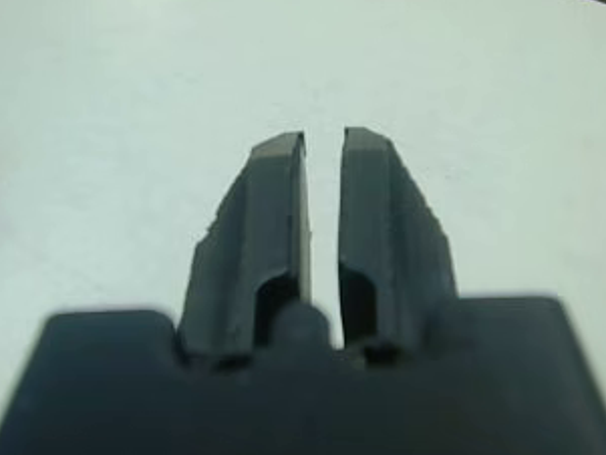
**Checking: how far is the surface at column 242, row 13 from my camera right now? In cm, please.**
~38.1 centimetres

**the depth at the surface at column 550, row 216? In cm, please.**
~28.9 centimetres

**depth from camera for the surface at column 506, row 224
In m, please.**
~0.277 metres

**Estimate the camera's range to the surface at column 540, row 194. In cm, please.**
~30.1 centimetres

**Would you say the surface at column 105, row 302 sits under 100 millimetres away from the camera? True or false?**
false

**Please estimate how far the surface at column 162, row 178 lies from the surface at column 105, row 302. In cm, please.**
~6.7 centimetres

